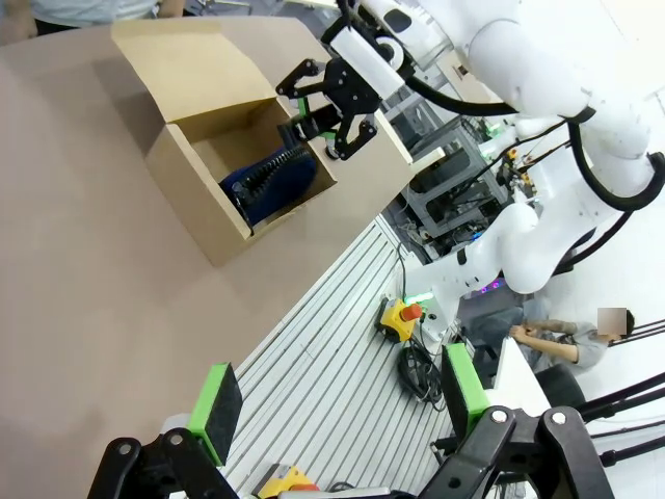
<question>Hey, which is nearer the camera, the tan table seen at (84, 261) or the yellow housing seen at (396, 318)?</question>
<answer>the tan table</answer>
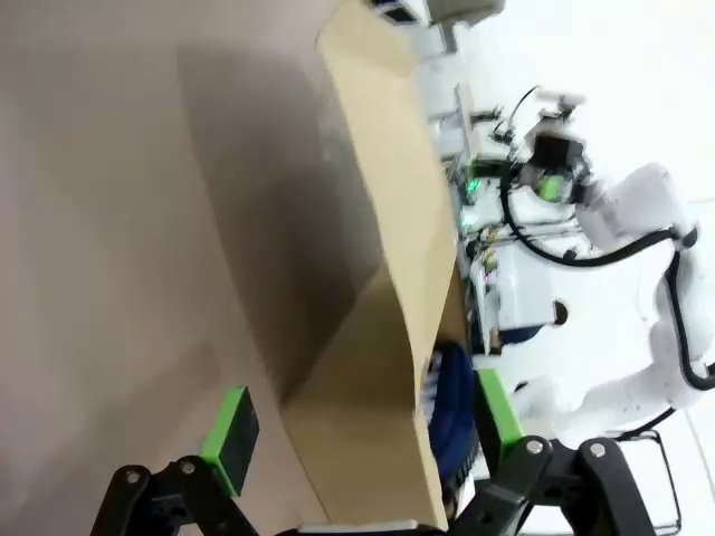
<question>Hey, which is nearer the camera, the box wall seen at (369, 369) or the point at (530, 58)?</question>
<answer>the box wall seen at (369, 369)</answer>
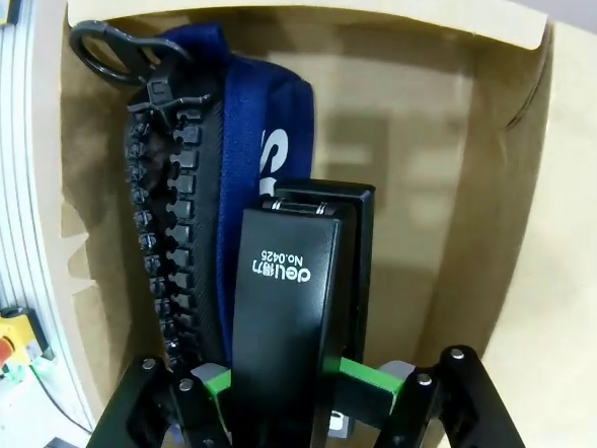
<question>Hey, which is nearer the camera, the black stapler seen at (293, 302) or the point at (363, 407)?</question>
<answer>the black stapler seen at (293, 302)</answer>
